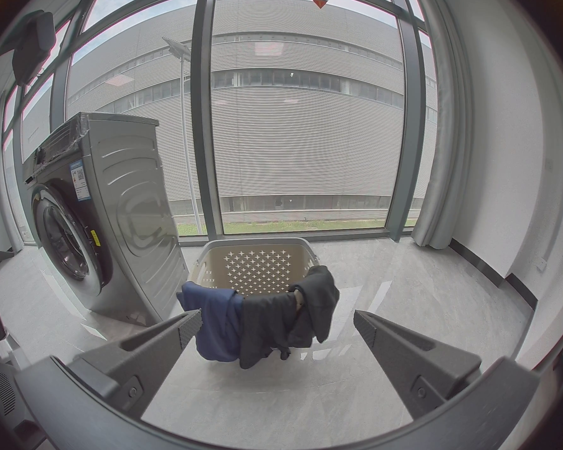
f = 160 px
<question>Work out how far the surface at column 262, row 322 is from the camera's viewpoint.</question>
<answer>37.8 centimetres</answer>
<question>What depth would a depth sensor at the camera report for the surface at column 206, row 331?</question>
<answer>36.0 centimetres</answer>
<question>the camera and the surface at column 285, row 106 more than 200 centimetres apart? Reply YES or NO.</question>
<answer>NO</answer>
<question>Which one is closer to the lens, the surface at column 142, row 273 or the surface at column 324, row 162, in this image?</question>
<answer>The surface at column 142, row 273</answer>
<question>How far is the surface at column 142, row 273 away from the surface at column 360, row 165?</question>
<answer>142.2 centimetres</answer>
<question>The surface at column 294, row 139 is how far from the surface at column 285, row 106?</question>
<answer>21.8 centimetres</answer>
<question>For this image, determine the depth of the surface at column 360, row 165.</question>
<answer>113.3 centimetres</answer>
